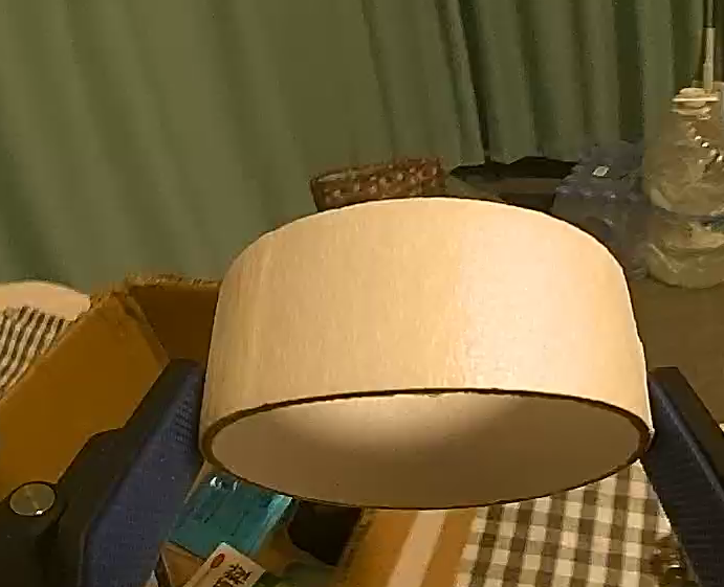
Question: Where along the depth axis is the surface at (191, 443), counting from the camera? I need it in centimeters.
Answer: 10.2 cm

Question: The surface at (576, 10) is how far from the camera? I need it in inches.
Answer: 65.6 in

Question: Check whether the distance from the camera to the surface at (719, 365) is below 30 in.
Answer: no

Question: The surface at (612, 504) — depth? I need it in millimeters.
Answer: 334 mm

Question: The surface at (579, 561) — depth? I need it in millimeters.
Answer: 312 mm

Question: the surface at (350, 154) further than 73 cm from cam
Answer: yes

